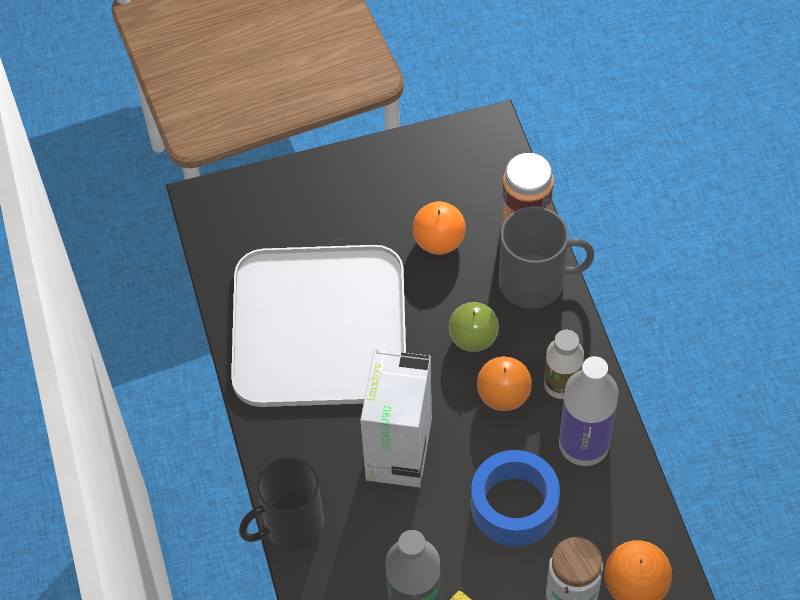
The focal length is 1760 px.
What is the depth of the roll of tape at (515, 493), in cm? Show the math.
True span ~ 11.7 cm
Edge pixels: (515, 450), (515, 545)
Span in the image = 545 - 450 = 95 px
Depth = focal length * true span / span in the image = 1760 * 11.7 / 95 = 216.8 cm
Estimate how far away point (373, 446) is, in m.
2.13
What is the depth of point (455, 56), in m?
3.75
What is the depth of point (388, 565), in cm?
200.3
